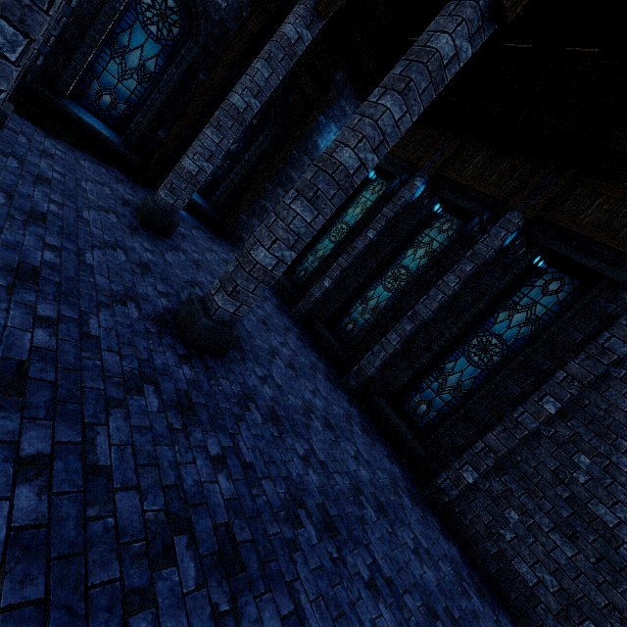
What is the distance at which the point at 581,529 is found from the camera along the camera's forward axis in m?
4.94

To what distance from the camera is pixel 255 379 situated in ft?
16.5

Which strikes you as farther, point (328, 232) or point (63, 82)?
point (328, 232)

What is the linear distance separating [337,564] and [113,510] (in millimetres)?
2290

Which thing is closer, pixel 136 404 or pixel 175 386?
pixel 136 404

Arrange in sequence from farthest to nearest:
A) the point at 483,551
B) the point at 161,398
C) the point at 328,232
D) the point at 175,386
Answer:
the point at 328,232 → the point at 483,551 → the point at 175,386 → the point at 161,398

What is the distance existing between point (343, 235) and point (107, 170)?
6.90m

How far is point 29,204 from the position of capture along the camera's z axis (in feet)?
14.1

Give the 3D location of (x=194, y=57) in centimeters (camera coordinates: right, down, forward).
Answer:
(-315, -679, 830)

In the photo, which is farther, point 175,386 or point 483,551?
point 483,551

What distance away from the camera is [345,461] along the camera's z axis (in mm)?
5039

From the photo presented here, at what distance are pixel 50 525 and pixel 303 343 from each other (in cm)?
691

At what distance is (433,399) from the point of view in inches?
285

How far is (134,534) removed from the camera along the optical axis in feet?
6.93

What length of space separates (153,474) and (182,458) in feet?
1.10

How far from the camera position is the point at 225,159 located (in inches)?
425

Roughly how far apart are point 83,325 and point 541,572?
747 cm

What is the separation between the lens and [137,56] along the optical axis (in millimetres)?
8227

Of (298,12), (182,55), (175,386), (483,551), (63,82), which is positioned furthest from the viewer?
(182,55)

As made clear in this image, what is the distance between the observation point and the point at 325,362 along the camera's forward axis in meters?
8.70

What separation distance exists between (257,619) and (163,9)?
11923mm

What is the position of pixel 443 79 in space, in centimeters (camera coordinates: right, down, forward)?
(160, -289, 387)

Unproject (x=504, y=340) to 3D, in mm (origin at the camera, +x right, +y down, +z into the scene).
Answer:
(4160, 588, 6844)
